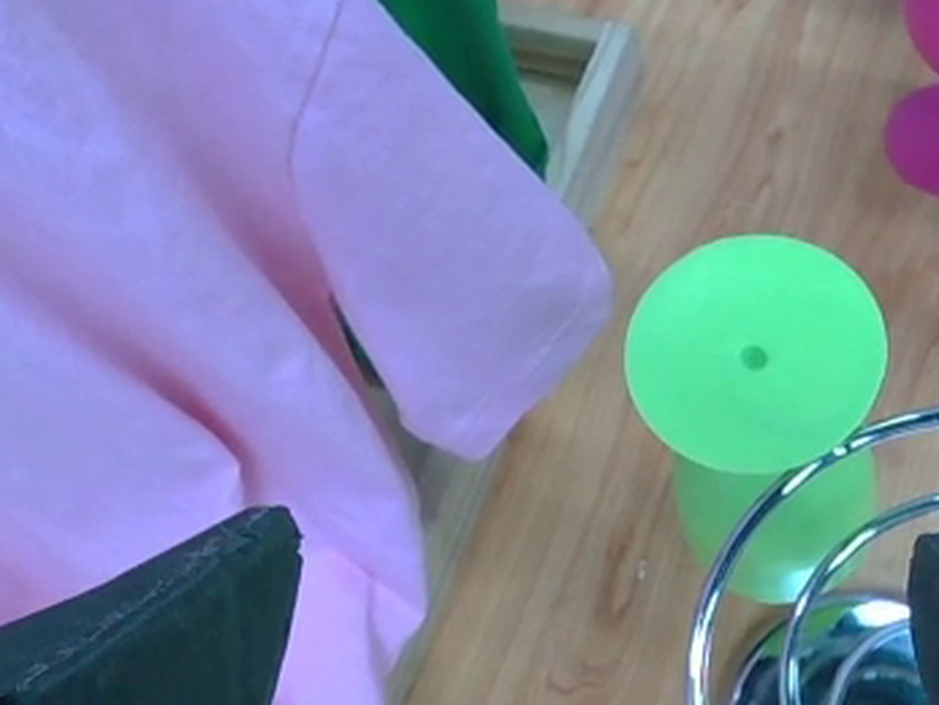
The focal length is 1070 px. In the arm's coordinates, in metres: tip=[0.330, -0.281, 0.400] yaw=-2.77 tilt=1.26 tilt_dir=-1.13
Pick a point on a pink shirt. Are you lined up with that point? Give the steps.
Pink shirt: pixel (74, 123)
Spot straight below the gripper: (712, 682)
Error right in the image ≈ -0.136 m
Error up in the image ≈ 0.114 m
Image right, in the arm's axes = (cos(yaw), sin(yaw)) = (cos(-2.77), sin(-2.77)) = (-0.932, -0.363)
Image up, in the arm's axes = (-sin(yaw), cos(yaw)) = (0.363, -0.932)
Move = error right × image right + error up × image up = -0.136 × (-0.932, -0.363) + 0.114 × (0.363, -0.932) = (0.168, -0.057) m
Goal = tip + move = (0.330, -0.281) + (0.168, -0.057) = (0.498, -0.338) m
Length of the move = √(0.168² + (-0.057)²) = 0.177 m
Lined up (within 0.02 m)? 0.177 ≥ 0.02, so no
